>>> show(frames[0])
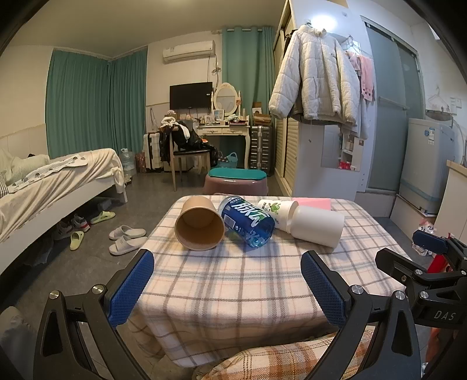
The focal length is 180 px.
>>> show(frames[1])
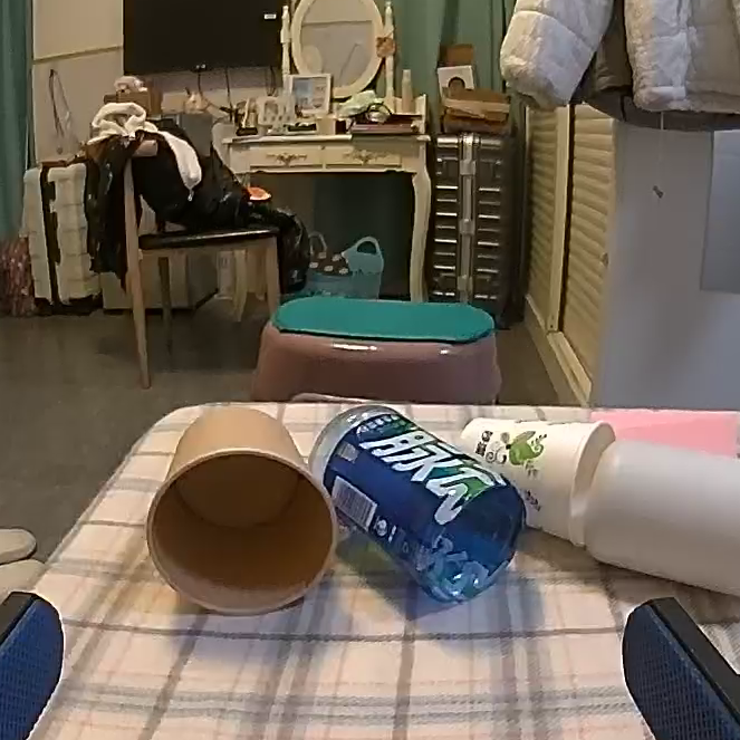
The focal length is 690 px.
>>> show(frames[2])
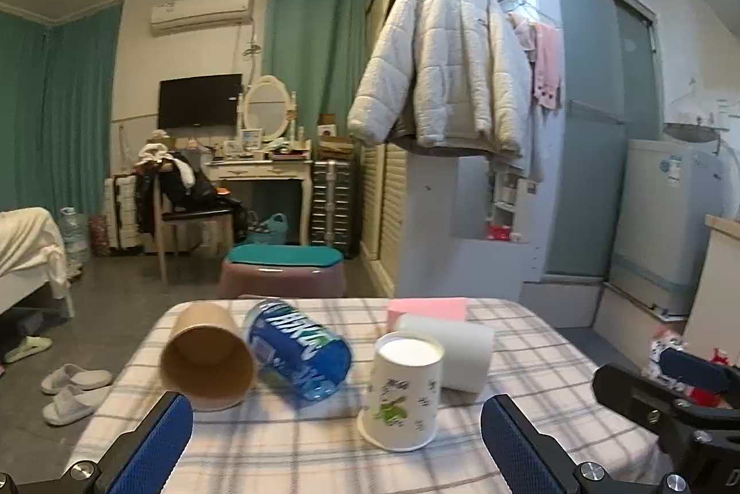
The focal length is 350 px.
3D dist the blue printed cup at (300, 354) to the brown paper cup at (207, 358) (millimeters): 124
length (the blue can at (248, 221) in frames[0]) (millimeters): 123
